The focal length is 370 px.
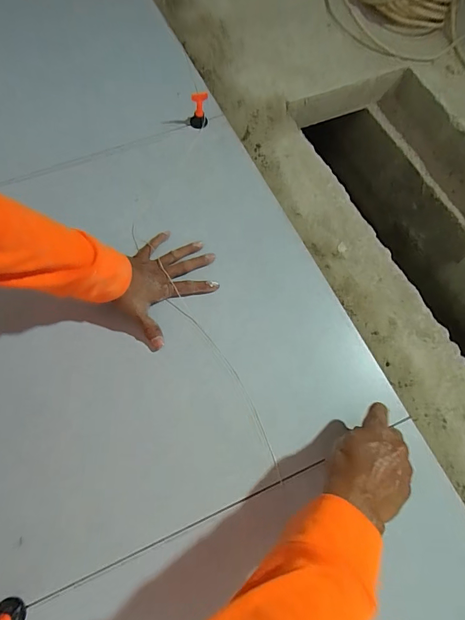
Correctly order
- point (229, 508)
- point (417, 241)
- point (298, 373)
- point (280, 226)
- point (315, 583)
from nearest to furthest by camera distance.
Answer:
point (315, 583) < point (229, 508) < point (298, 373) < point (280, 226) < point (417, 241)

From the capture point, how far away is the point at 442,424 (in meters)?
0.575

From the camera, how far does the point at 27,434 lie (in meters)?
0.476

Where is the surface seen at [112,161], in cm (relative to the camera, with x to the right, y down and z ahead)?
(-21.9, -27.1, 63.8)

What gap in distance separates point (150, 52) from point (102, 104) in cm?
21.2

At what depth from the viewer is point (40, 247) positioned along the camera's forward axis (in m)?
0.378

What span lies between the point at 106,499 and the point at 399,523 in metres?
0.379

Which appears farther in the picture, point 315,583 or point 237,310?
point 237,310

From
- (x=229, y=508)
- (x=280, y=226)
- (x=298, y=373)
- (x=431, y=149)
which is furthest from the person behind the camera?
(x=431, y=149)

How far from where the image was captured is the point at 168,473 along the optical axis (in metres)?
0.484

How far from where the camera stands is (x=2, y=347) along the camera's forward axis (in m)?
0.500

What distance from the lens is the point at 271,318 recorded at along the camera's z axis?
602 mm

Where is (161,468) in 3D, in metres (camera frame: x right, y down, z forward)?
(-0.094, 0.204, 0.485)

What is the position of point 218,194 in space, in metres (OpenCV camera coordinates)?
(-0.027, -0.206, 0.649)

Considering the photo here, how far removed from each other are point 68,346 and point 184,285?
0.190 metres

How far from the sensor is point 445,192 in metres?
0.858

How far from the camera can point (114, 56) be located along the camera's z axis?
32.70 inches

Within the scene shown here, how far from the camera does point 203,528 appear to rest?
1.520 feet

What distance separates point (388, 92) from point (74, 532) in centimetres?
105.2

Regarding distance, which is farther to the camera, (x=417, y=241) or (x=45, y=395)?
(x=417, y=241)

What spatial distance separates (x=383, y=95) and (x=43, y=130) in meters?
0.990

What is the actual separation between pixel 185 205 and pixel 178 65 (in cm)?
34.4

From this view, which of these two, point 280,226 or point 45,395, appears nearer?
point 45,395
